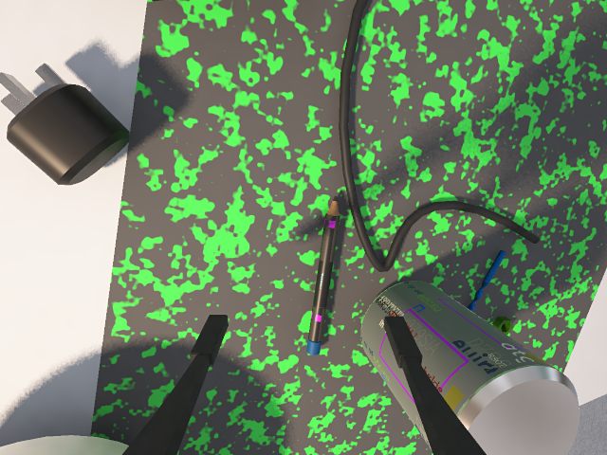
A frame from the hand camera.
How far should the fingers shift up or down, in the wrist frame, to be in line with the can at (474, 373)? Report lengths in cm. 1.5cm down.
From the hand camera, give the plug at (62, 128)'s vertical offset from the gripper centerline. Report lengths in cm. 9.4cm up.
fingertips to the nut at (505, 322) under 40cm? yes
